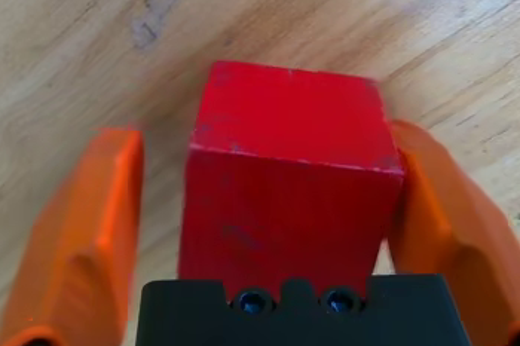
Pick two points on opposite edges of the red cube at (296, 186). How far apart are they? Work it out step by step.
True size: about 4.0 cm
Edges: (187, 173), (396, 198)
Size in the image = sqrt((396 - 187)^2 + (198 - 173)^2) = 210 px
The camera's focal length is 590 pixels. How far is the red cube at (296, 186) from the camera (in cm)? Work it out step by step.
Distance = focal length * true size / size in the image = 590 * 4.0 / 210 = 11.2 cm
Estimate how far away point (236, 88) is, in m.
0.13
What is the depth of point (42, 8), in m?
0.14
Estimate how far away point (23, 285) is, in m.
0.10
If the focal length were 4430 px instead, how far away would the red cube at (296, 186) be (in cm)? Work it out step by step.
Distance = focal length * true size / size in the image = 4430 * 4.0 / 210 = 84.4 cm
